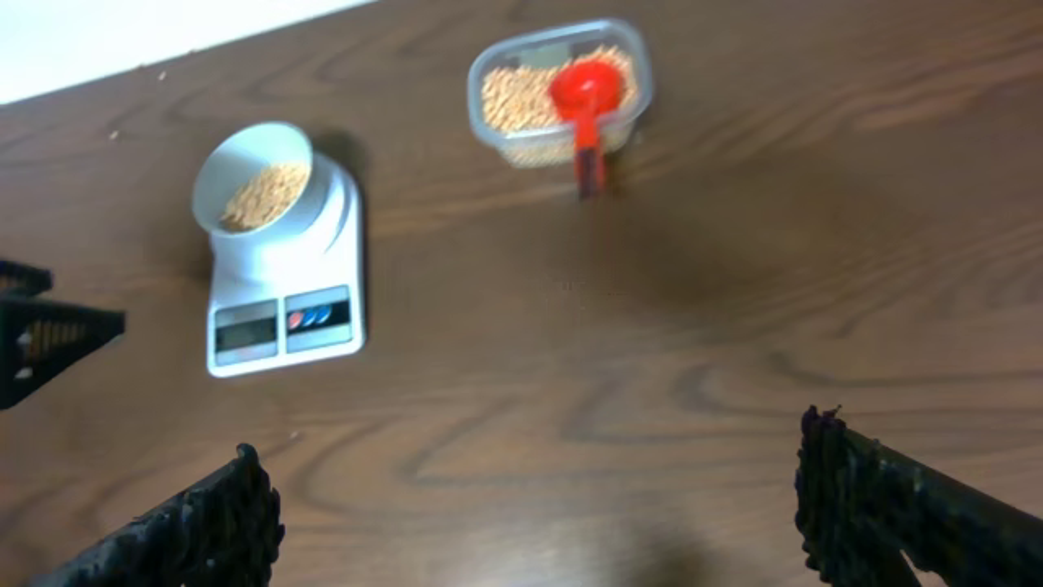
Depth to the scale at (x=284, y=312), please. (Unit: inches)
19.3 inches
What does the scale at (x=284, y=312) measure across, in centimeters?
14.5 centimeters
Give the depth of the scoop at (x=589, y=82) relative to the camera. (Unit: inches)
18.7 inches
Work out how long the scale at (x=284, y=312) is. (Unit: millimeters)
227 millimeters
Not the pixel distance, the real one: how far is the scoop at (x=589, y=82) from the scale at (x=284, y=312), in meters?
0.350 meters
